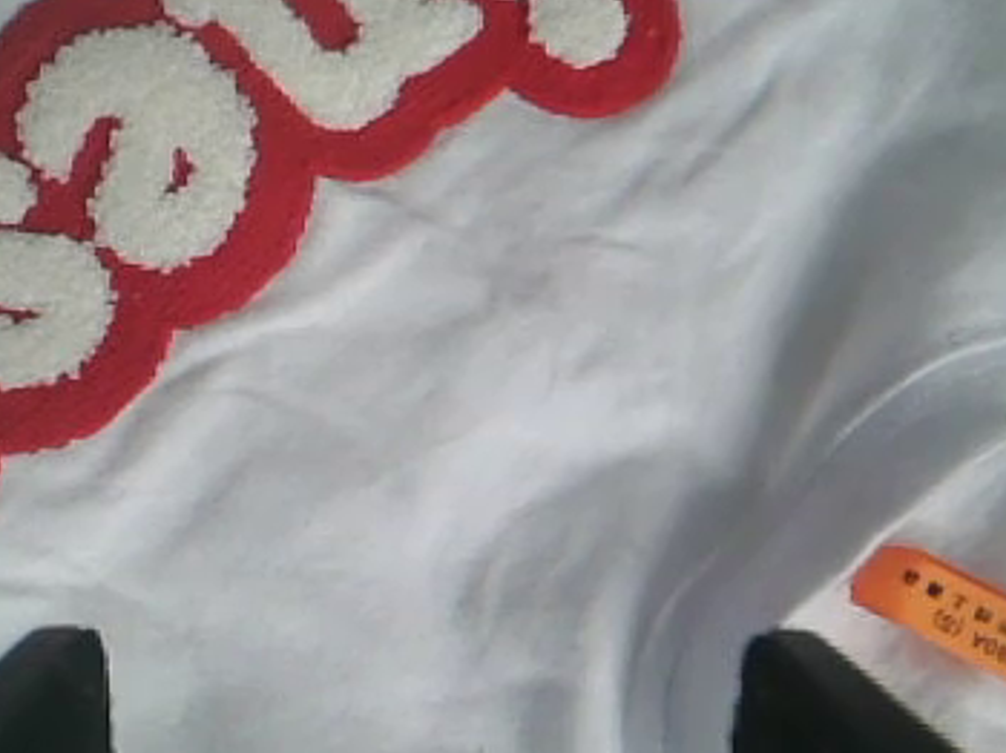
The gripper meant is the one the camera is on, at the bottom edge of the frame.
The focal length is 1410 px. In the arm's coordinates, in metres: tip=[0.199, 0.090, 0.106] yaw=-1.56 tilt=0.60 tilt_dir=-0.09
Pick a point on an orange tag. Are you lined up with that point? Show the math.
Orange tag: pixel (912, 587)
Spot straight below the gripper: (357, 703)
Error right in the image ~ 0.095 m
Error up in the image ~ 0.021 m
Image right, in the arm's axes = (cos(yaw), sin(yaw)) = (cos(-1.56), sin(-1.56)) = (0.011, -1.000)
Image up, in the arm's axes = (-sin(yaw), cos(yaw)) = (1.000, 0.011)
Move = error right * image right + error up * image up = 0.095 * (0.011, -1.000) + 0.021 * (1.000, 0.011) = (0.022, -0.095) m
New position = tip + move = (0.199, 0.090) + (0.022, -0.095) = (0.221, -0.005) m
Distance to move = sqrt(0.022**2 + (-0.095)**2) = 0.098 m
Lined up (within 0.02 m)? 0.098 >= 0.02, so no
